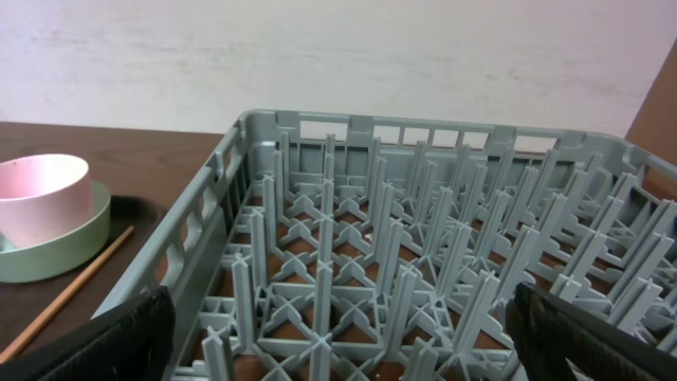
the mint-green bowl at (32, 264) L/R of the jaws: Left
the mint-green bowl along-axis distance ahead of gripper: 0.154 meters
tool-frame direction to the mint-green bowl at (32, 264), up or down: Down
